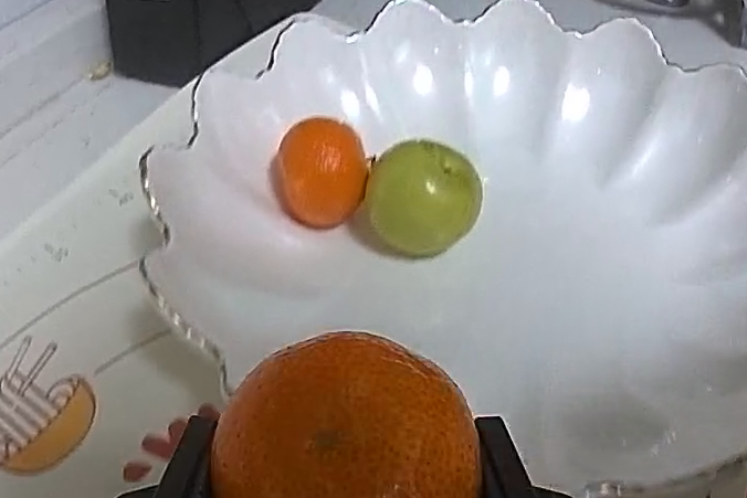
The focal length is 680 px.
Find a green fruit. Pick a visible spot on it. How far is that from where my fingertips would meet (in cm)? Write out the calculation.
Where the fingertips would meet: at (342, 438), depth ≈ 13.1 cm
Green fruit: at (421, 201), depth ≈ 27.0 cm
Forward = object depth − fingertip depth = 27.0 − 13.1 = 13.9 cm
Right of the fingertips ≈ 3.1 cm
Down from the fingertips ≈ -5.9 cm
Distance = √(forward² + right² + down²) = √(13.9² + 3.1² + (-5.9)²) = 15.4 cm
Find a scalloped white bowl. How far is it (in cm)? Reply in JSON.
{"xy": [649, 281], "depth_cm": 27.8}
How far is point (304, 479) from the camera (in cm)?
9.1
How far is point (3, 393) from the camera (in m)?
0.265
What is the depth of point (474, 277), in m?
0.288
